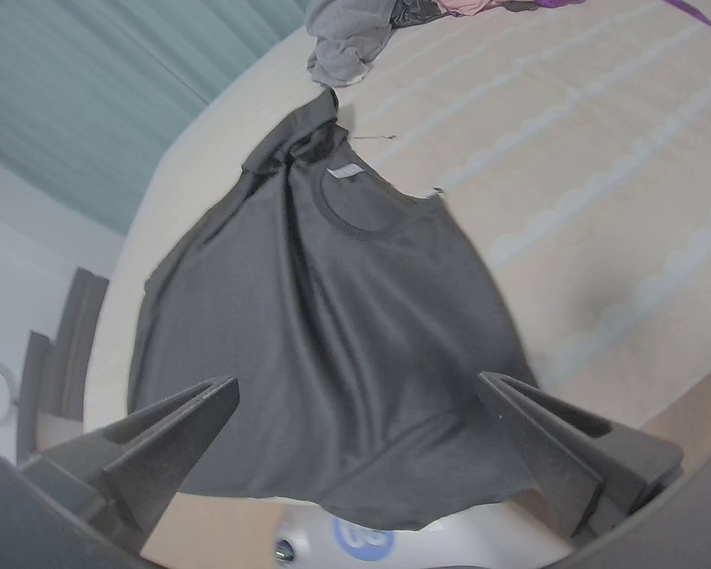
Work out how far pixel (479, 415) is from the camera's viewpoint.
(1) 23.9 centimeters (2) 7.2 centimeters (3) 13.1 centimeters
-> (3) 13.1 centimeters
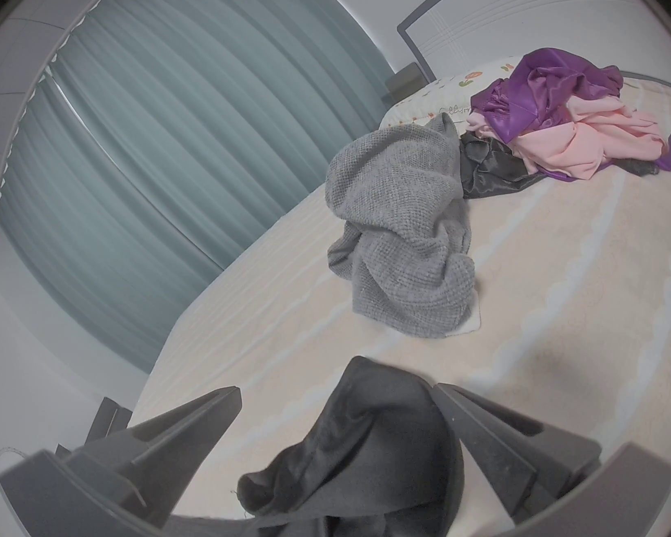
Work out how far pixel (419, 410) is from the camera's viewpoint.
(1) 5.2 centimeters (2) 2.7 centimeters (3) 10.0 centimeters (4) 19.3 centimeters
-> (3) 10.0 centimeters
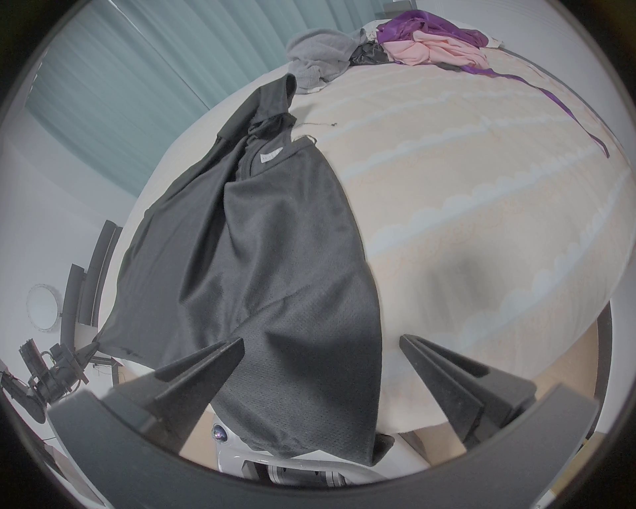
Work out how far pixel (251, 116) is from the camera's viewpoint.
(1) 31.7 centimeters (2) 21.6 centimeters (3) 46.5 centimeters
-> (2) 21.6 centimeters
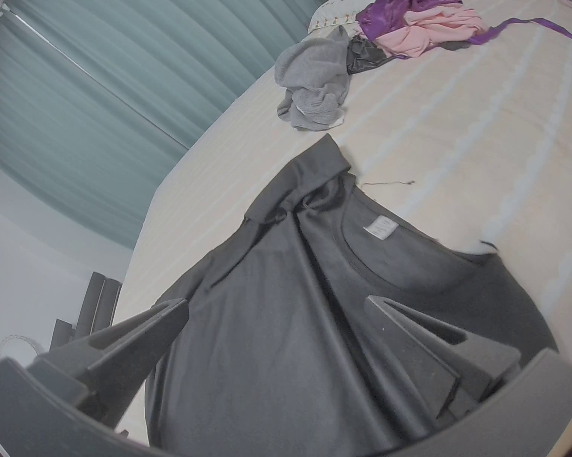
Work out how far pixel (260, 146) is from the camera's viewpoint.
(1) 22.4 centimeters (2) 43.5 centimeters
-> (2) 43.5 centimeters
